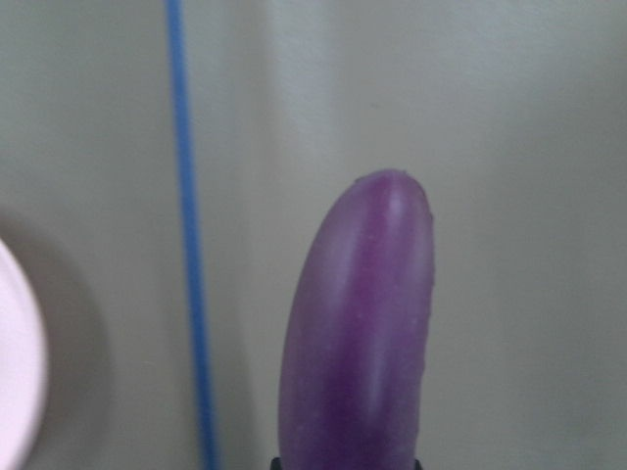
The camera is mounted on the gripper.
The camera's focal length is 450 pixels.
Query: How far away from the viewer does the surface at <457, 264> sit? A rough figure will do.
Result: 26 centimetres.
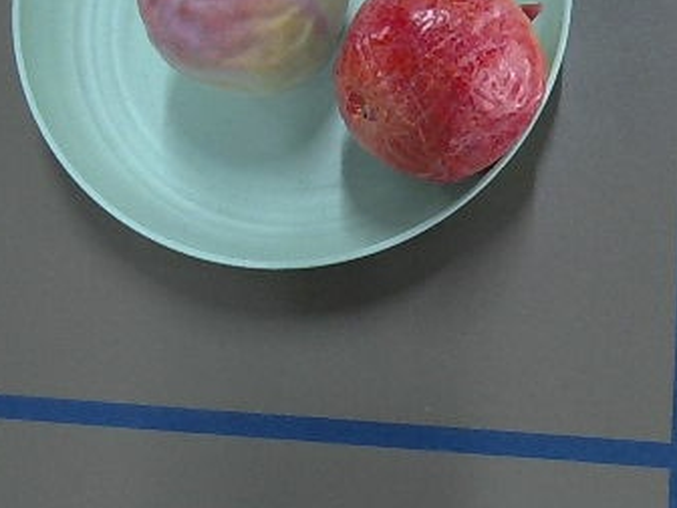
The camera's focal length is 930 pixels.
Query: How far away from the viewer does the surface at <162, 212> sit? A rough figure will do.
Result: 40 centimetres.
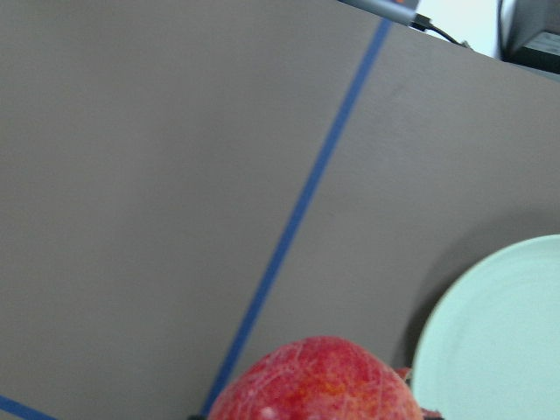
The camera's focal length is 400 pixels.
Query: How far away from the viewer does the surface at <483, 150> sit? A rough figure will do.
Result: 34 centimetres.
